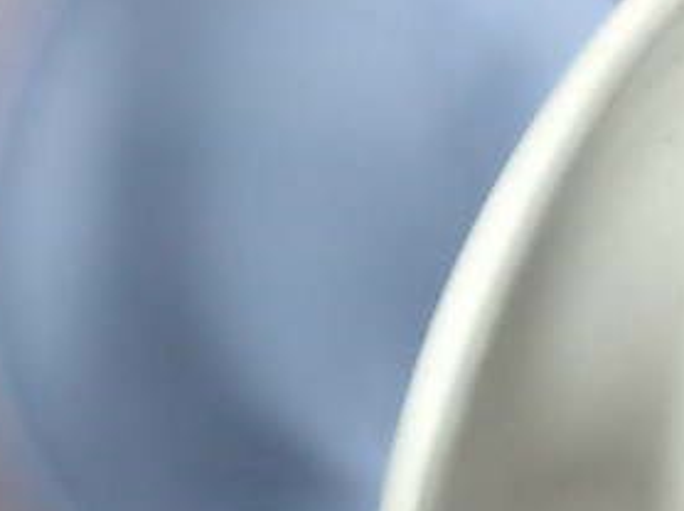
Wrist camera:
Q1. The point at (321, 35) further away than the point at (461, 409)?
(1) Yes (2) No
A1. (1)

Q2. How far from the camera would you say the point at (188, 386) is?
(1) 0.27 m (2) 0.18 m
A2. (1)

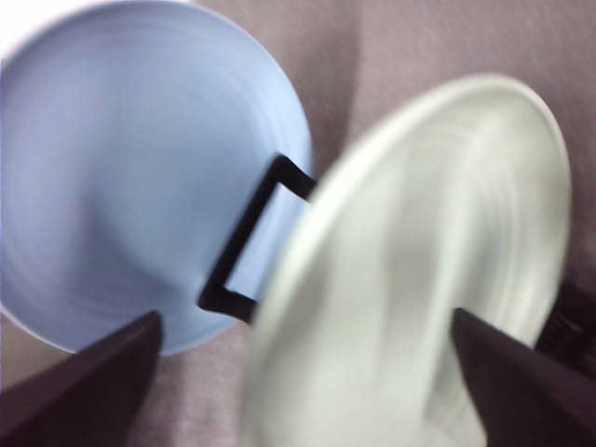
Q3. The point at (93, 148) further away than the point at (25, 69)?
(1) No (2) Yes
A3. (2)

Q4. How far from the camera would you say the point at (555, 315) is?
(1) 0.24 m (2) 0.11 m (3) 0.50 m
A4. (1)

